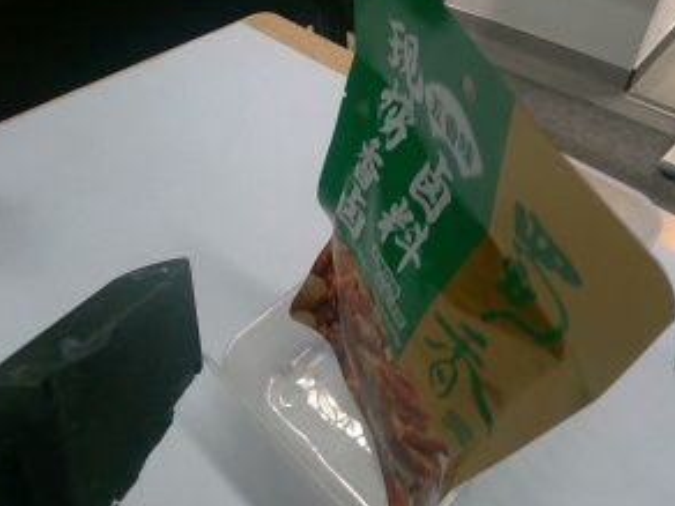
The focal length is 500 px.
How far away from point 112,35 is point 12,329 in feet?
3.151

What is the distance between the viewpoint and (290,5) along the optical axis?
4.787 feet

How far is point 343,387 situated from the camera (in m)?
0.315

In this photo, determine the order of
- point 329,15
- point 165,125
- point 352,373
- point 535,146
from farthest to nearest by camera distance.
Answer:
point 329,15 > point 165,125 > point 352,373 > point 535,146

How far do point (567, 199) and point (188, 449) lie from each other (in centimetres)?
27.0

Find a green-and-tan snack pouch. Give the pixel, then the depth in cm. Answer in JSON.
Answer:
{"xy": [449, 257], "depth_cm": 17.0}

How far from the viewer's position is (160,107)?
20.45 inches

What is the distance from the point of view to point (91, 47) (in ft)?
3.637

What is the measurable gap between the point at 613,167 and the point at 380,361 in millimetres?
1315

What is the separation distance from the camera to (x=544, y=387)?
141 millimetres

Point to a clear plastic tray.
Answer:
(278, 370)

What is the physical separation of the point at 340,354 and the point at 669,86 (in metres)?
1.678

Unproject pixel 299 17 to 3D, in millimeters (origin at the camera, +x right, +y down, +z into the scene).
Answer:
(-110, -700, 1500)

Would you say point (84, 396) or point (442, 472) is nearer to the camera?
point (84, 396)

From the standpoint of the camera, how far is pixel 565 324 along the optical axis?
126mm

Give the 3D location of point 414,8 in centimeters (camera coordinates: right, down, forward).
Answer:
(2.4, -7.6, 15.3)

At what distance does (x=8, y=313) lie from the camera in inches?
14.79

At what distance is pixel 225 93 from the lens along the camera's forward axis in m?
0.528

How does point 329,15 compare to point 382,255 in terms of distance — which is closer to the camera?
point 382,255
